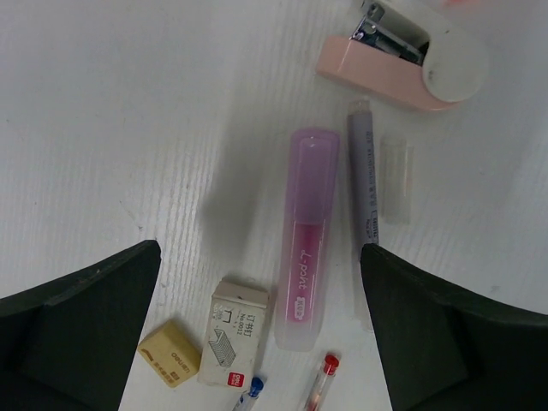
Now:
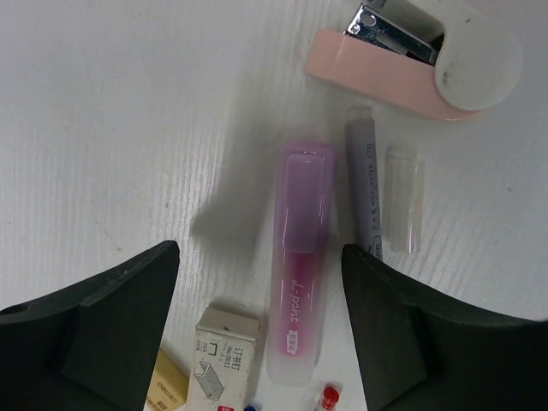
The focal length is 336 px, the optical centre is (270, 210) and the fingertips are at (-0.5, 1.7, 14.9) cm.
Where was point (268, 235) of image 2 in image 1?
[276, 214]
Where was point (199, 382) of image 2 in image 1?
[213, 349]
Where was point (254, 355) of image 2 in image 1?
[264, 323]
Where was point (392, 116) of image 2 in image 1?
[385, 109]
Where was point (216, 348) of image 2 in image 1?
[230, 315]
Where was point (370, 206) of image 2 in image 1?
[368, 185]
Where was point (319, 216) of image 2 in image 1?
[326, 192]
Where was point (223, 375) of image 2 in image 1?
[236, 342]
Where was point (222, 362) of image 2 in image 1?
[235, 329]
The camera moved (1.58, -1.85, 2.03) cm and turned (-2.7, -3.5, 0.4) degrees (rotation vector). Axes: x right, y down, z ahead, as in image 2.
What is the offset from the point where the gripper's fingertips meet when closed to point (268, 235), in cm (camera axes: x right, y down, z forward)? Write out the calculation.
Match in image 1: (276, 214)
Lens distortion: small
Corrected for the turn = (276, 214) rotated by (2.7, 3.5, -0.4) degrees = (297, 198)
Shift in y = 198 - 235 = -37 px
Pixels from centre = 198 - 210 = -12 px
Depth = (focal length * move down - pixels from centre * move ahead) / shift = (336 * (-1.85) - (-12) * 2.03) / (-37) = (-621.6 - (-24.36)) / (-37) = -597.24 / (-37) = 16.1 cm
Right of the camera = (x - centre x) * depth / focal length = (268 - 270) * 16.1 / 336 = -0.1 cm
Down from the camera = (y - centre y) * depth / focal length = (235 - 210) * 16.1 / 336 = 1.2 cm
From the fingertips = (right, down, depth) - fingertips = (-0.1, 1.2, 16.1) - (-0.5, 1.7, 14.9) = (0.4, -0.5, 1.2) cm
Would the fingertips close on that exact spot? maybe
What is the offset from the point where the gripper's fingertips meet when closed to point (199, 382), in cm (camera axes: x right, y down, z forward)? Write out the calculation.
Match in image 1: (213, 349)
Lens distortion: small
Corrected for the turn = (213, 349) rotated by (2.7, 3.5, -0.4) degrees = (236, 330)
Shift in y = 330 - 382 = -52 px
Pixels from centre = 330 - 210 = 120 px
Depth = (focal length * move down - pixels from centre * move ahead) / shift = (336 * (-1.85) - 120 * 2.03) / (-52) = (-621.6 - 243.6) / (-52) = -865.2 / (-52) = 16.6 cm
Right of the camera = (x - centre x) * depth / focal length = (199 - 270) * 16.6 / 336 = -3.5 cm
Down from the camera = (y - centre y) * depth / focal length = (382 - 210) * 16.6 / 336 = 8.5 cm
From the fingertips = (right, down, depth) - fingertips = (-3.5, 8.5, 16.6) - (-0.5, 1.7, 14.9) = (-3.0, 6.8, 1.7) cm
Would the fingertips close on that exact spot? no
